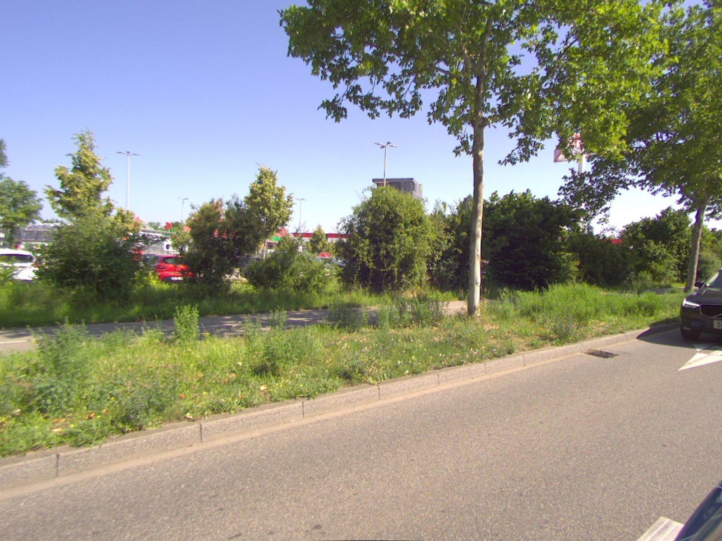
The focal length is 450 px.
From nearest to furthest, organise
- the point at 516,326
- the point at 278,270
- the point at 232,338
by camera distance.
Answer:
the point at 232,338, the point at 516,326, the point at 278,270

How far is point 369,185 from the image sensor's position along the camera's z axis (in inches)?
647

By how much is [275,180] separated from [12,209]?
37469 mm

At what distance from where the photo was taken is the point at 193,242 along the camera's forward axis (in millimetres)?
13594

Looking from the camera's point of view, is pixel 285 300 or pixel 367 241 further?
pixel 367 241

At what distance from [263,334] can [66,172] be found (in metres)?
14.4

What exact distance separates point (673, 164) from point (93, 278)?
1989 cm

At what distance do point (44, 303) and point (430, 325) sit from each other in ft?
30.0

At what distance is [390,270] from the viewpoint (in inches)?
652

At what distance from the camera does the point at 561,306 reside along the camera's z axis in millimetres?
11483

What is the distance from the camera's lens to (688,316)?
9323 mm

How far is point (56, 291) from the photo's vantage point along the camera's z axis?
1127 cm

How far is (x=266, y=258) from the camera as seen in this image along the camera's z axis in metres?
15.2

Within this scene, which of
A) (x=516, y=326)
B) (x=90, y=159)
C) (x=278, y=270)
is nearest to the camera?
(x=516, y=326)

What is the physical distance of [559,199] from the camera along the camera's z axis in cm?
2283

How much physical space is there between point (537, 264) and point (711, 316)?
14536mm

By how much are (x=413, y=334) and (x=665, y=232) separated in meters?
39.9

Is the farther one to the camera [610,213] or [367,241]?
[610,213]

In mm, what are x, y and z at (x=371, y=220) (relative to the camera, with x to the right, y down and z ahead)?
(413, -1823, 16829)

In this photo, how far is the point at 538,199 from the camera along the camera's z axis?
78.5 ft

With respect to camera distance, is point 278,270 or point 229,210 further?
point 278,270

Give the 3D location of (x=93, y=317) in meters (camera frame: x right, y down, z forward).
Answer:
(-6.09, 1.03, 10.37)

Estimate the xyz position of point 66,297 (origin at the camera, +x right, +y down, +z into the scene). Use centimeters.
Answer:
(-706, 62, 1092)
